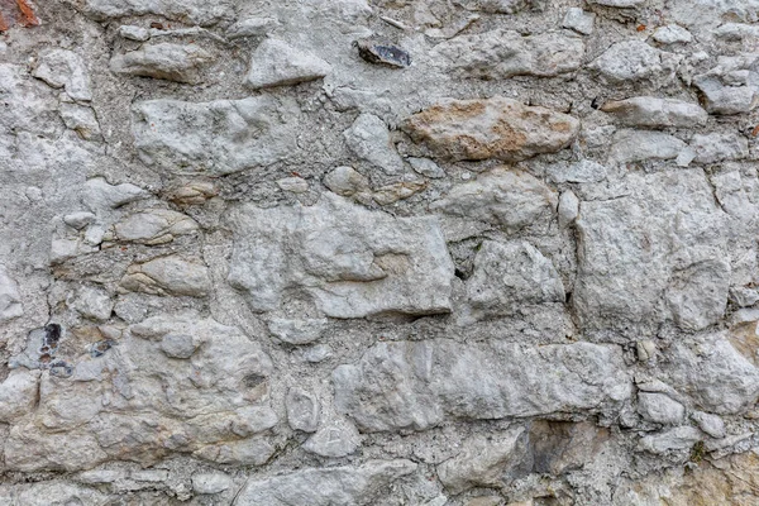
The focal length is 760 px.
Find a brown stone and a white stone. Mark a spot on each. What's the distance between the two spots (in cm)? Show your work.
Brown stone: pixel (491, 129), depth ≈ 109.3 cm
White stone: pixel (283, 65), depth ≈ 105.7 cm
Gap in the image plane ≈ 30.6 cm
Depth gap = 109.3 − 105.7 = 3.6 cm
Straight-line distance = √(gap in the image plane² + depth gap²) = √(30.6² + 3.6²) = 30.8 cm
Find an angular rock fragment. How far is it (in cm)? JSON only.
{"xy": [477, 382], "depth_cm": 110.9}
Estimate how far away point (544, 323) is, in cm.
112.8
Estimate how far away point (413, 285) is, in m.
1.092
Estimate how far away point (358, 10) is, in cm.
108.4
